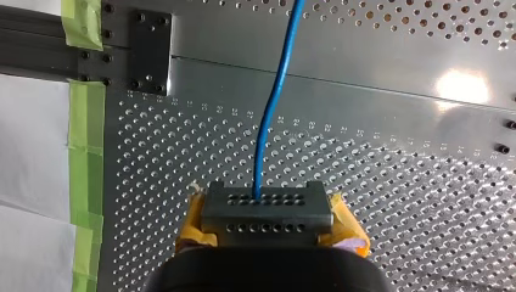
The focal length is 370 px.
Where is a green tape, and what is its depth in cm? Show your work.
Position in the image: (84, 21)
Opposite edges: (63, 25), (100, 25)
Apparent size = 100 - 63 = 37 px
Physical size ~ 4.7 cm
Distance from the camera = focal length * physical size / apparent size = 370 * 4.7 / 37 = 47.0 cm
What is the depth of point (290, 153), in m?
0.476
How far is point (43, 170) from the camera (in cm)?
53.0
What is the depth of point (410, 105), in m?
0.437
